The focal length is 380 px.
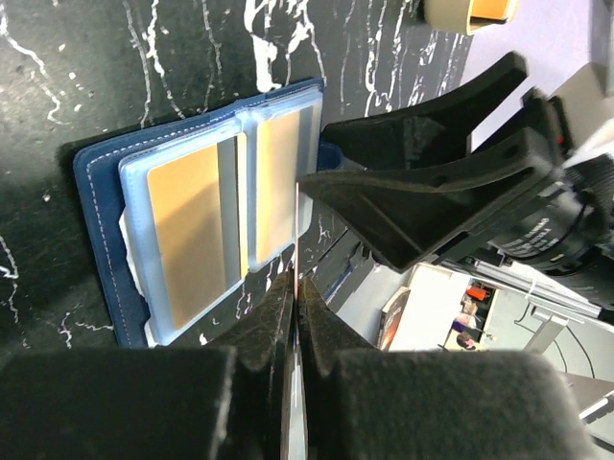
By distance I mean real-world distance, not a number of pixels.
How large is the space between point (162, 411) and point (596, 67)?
0.231 meters

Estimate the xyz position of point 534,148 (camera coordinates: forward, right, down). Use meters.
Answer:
(0.153, 0.096, -0.035)

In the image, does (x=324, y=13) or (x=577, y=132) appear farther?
(x=324, y=13)

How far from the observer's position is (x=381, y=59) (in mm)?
299

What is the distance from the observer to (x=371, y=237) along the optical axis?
223mm

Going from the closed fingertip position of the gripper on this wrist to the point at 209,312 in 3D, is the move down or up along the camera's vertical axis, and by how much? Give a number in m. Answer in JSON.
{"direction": "down", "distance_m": 0.028}

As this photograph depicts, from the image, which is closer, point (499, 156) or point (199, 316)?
point (499, 156)

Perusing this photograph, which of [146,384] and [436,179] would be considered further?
[436,179]

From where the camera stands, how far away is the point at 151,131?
0.136 meters

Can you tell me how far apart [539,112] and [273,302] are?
0.161 metres

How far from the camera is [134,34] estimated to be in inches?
4.73

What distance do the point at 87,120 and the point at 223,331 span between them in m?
0.158

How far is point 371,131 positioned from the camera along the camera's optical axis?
24.0 centimetres

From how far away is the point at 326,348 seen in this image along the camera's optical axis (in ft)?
0.249

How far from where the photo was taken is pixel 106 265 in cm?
14.1

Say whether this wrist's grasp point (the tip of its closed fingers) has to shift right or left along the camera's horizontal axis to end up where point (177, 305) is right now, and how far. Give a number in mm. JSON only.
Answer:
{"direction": "left", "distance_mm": 55}

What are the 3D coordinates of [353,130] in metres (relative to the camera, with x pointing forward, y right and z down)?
(0.243, 0.034, -0.066)

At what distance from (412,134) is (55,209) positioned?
19.5cm

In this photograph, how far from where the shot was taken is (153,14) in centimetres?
12.3

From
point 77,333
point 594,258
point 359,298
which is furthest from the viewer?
point 359,298

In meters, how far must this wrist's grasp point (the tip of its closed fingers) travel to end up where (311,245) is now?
0.164

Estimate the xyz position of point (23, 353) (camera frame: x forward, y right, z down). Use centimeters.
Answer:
(12.7, -9.4, 4.1)

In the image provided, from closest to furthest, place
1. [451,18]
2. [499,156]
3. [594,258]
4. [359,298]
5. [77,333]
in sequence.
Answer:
[77,333], [499,156], [594,258], [451,18], [359,298]

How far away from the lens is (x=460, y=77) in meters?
0.598

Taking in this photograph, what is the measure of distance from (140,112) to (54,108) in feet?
0.097

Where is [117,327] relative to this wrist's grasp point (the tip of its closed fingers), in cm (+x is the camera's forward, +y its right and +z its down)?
(0.9, -7.6, 2.1)

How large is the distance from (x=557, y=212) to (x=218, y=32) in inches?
7.30
